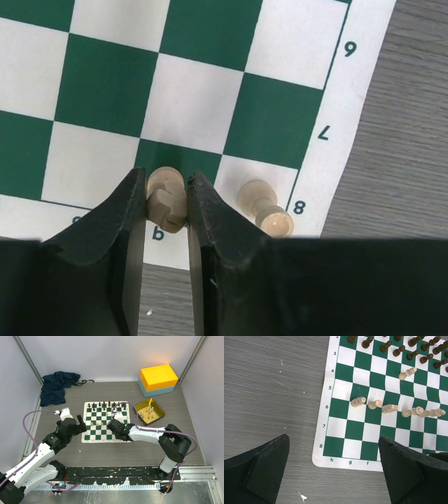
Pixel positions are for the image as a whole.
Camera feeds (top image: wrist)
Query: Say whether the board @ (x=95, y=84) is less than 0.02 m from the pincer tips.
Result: no
